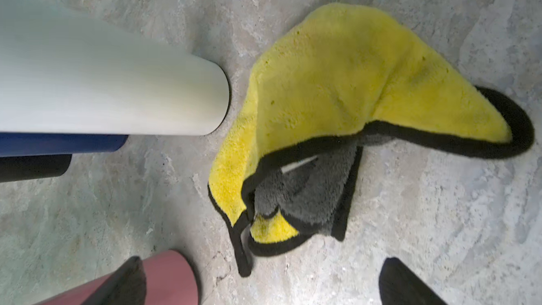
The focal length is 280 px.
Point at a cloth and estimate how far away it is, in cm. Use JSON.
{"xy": [350, 85], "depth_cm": 14.1}
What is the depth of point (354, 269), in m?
0.185
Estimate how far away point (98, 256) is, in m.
0.328
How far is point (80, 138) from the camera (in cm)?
27.2
